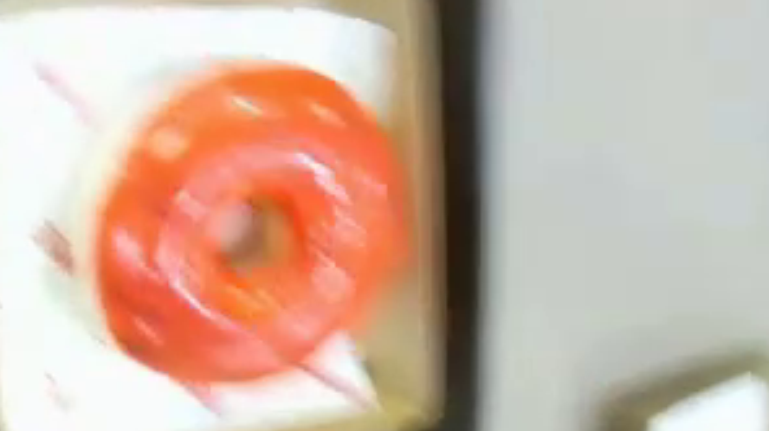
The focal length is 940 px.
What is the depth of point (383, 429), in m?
0.293
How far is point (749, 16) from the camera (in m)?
0.363
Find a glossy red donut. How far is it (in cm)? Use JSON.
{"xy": [268, 146], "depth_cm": 23.9}
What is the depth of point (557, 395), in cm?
37.6
